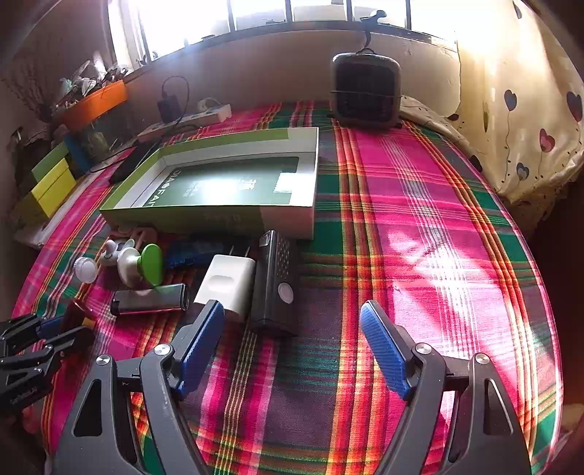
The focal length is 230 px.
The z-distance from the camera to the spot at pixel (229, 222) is 17 cm.
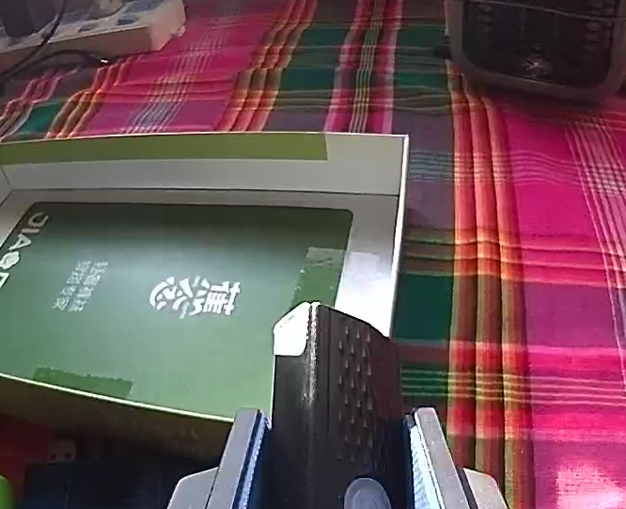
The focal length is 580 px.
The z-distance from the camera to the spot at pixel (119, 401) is 17 cm.
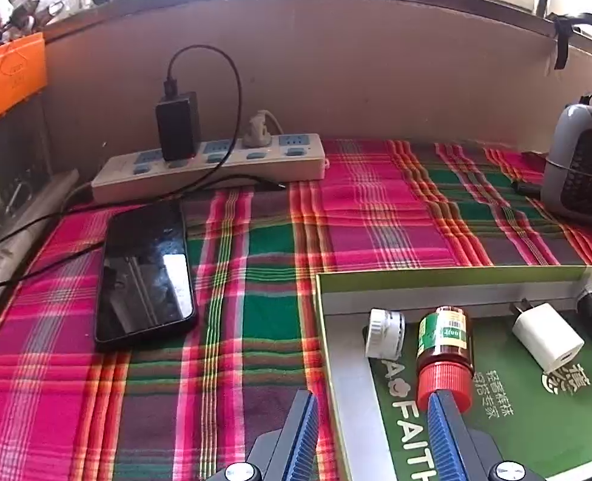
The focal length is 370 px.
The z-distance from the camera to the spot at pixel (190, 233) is 32 cm.
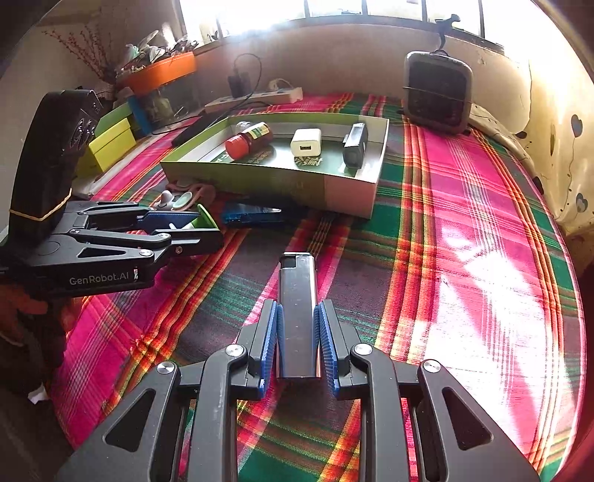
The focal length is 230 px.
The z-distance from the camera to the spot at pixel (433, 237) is 15 cm.
